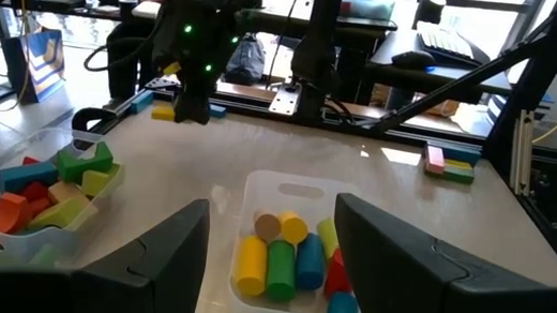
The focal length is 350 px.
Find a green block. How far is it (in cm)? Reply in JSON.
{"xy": [71, 165], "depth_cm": 41.5}
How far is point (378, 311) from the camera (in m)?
0.079
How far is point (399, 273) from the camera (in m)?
0.071
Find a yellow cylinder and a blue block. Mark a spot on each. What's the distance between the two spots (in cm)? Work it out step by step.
Yellow cylinder: at (252, 256), depth ~ 37.4 cm
Blue block: at (16, 176), depth ~ 40.4 cm
Difference in the image plane ~ 28.7 cm
Depth difference = 40.4 - 37.4 = 3.0 cm
Straight-line distance = sqrt(difference in the image plane**2 + depth difference**2) = sqrt(28.7**2 + 3.0**2) = 28.9 cm
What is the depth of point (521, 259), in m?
0.448
